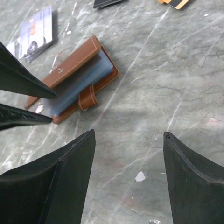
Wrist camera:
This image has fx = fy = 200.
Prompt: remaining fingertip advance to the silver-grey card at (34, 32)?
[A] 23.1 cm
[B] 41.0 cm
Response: A

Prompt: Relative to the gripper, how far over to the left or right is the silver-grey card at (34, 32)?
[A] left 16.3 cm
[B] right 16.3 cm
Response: A

